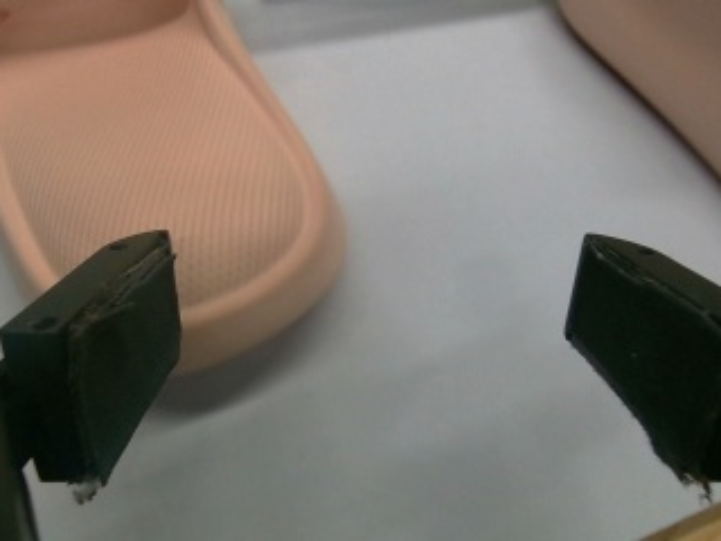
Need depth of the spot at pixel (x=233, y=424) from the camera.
0.12 m.

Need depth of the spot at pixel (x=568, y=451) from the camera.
0.13 m.

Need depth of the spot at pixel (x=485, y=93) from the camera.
0.21 m.

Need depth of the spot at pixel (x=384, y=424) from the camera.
0.13 m.

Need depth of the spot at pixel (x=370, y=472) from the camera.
0.12 m.

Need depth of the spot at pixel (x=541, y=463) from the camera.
0.13 m.

